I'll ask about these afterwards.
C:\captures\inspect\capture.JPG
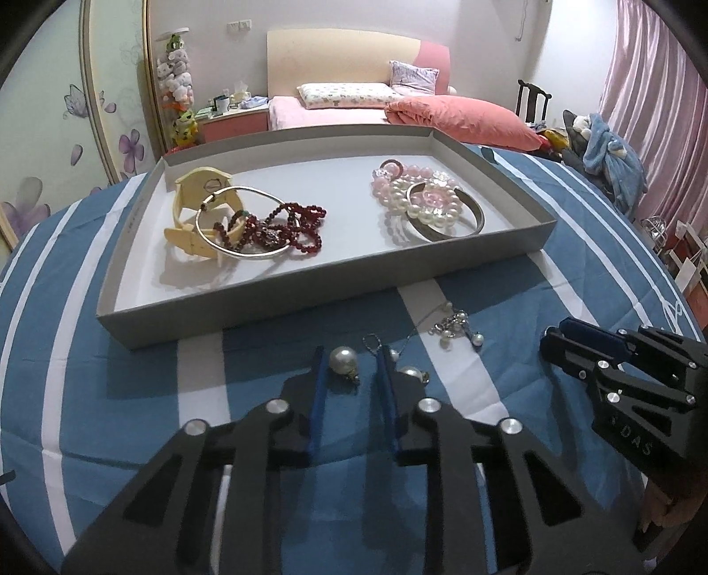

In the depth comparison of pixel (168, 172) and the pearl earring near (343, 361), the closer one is the pearl earring near (343, 361).
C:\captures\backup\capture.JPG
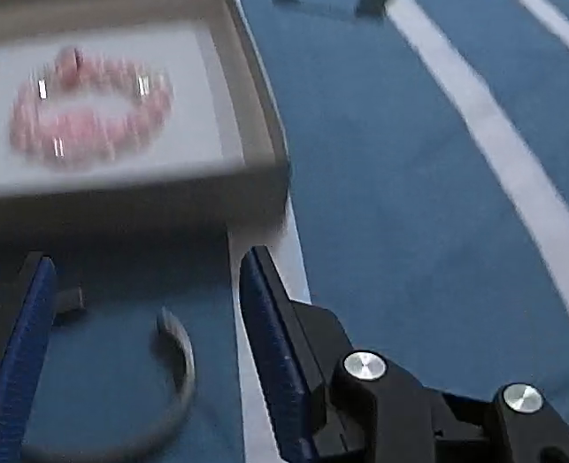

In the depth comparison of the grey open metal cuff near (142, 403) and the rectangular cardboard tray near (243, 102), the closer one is the grey open metal cuff.
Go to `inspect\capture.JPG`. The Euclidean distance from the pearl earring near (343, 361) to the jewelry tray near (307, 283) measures 0.040 meters.
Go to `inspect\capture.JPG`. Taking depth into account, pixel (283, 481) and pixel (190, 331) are 0.088 meters apart.
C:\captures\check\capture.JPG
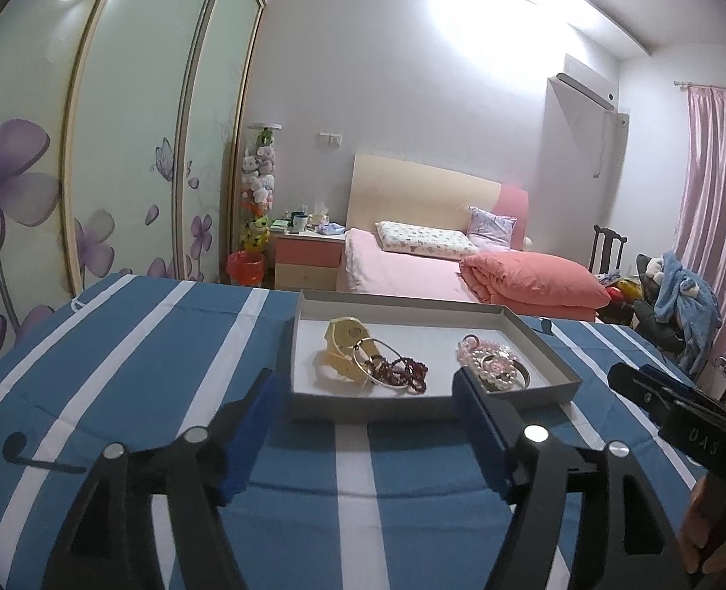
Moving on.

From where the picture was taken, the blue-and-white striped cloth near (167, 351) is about 0.293 meters away.
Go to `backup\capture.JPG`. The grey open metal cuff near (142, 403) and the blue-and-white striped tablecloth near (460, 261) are 0.133 meters apart.
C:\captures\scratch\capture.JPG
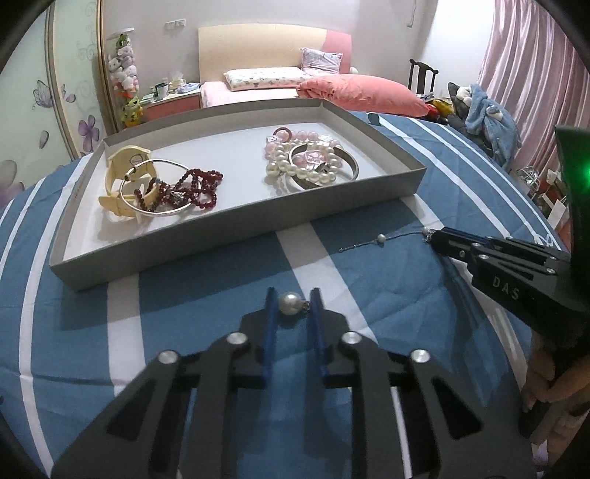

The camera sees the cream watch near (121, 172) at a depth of 0.163 meters.
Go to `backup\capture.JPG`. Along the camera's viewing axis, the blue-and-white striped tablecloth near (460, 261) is 0.218 meters out.
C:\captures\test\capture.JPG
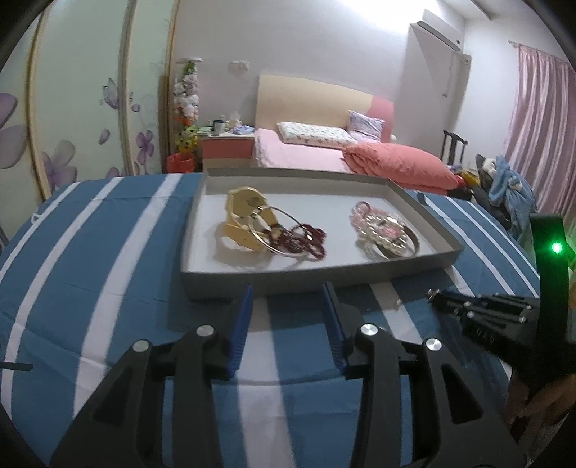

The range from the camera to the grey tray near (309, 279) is 0.175 meters.
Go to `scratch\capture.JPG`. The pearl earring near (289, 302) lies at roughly 0.117 meters from the camera.
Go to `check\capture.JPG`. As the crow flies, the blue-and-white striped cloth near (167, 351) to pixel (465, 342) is 0.367 meters.
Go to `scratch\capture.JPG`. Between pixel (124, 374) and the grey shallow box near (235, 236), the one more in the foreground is pixel (124, 374).
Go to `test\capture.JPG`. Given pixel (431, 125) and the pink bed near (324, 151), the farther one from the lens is pixel (431, 125).
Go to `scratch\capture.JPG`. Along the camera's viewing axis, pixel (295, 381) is 0.100 meters out.
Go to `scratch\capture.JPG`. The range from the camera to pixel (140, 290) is 0.120 meters.
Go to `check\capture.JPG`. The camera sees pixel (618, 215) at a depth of 2.240 meters.
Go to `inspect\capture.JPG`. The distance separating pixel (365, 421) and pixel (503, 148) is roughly 1.380 meters.
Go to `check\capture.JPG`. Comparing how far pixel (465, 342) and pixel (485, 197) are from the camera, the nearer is pixel (465, 342).
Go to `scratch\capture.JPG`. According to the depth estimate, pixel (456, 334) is 0.119 meters from the camera.
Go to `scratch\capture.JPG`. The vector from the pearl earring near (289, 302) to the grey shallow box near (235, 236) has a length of 0.058 meters.
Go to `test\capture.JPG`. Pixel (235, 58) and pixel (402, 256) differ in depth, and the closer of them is pixel (402, 256).
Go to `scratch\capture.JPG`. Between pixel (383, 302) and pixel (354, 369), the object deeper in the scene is pixel (383, 302).
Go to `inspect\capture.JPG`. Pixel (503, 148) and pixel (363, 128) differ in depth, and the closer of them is pixel (363, 128).
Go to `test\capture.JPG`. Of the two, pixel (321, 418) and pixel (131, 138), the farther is pixel (131, 138).
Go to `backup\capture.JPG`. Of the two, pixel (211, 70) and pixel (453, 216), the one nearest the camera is pixel (453, 216).
